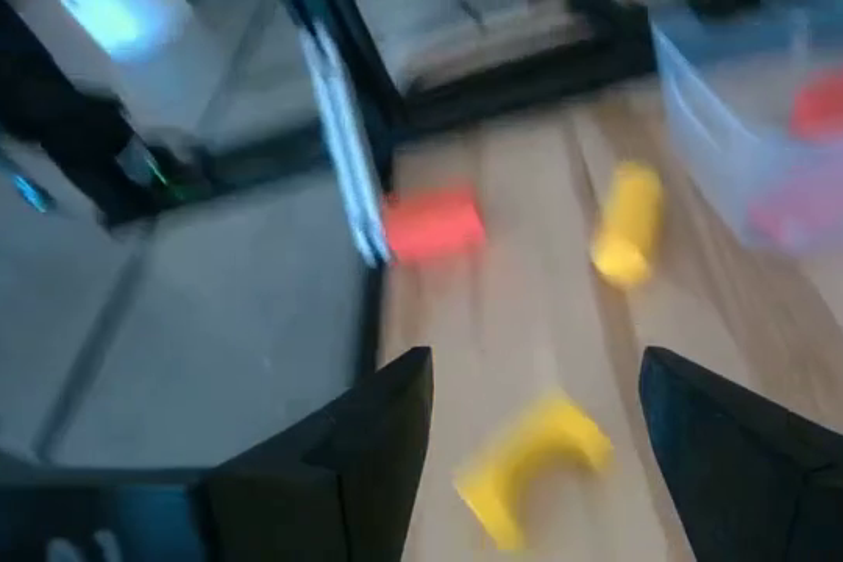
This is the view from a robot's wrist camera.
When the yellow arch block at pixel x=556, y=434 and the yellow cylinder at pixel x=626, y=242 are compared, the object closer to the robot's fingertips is the yellow arch block.
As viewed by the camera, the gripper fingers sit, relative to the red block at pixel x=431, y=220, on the right.
